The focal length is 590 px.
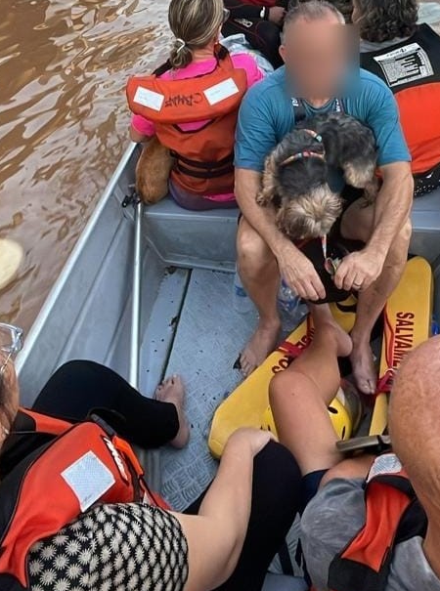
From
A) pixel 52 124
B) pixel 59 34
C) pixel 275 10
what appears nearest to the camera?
pixel 275 10

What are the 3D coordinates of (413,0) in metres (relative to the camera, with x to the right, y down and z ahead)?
(0.82, -1.25, 2.50)

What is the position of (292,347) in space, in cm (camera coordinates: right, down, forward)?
(29, 21, 232)

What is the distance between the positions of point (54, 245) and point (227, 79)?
210cm

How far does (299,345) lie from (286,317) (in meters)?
0.28

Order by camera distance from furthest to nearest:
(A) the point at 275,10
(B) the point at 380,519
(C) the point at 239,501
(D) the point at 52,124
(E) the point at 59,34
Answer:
(E) the point at 59,34, (D) the point at 52,124, (A) the point at 275,10, (C) the point at 239,501, (B) the point at 380,519

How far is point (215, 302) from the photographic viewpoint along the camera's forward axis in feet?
8.99

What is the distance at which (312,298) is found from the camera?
2035mm

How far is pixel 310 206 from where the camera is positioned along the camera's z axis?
1.92 m

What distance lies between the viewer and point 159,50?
248 inches

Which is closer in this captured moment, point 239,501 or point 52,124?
point 239,501

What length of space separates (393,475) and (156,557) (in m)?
0.44

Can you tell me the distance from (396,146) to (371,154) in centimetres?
19

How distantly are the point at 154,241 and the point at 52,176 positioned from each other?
214cm

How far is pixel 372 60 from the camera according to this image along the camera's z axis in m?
2.50

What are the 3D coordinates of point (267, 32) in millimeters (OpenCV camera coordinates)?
(315, -1736, 3924)

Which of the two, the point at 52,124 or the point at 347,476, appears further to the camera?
the point at 52,124

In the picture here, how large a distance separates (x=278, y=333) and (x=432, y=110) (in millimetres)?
1165

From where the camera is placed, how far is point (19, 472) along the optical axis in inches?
37.9

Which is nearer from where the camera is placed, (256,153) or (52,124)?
(256,153)

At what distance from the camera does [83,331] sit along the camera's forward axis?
2.26m

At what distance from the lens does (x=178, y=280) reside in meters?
2.88

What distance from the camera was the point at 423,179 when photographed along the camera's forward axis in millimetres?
2657
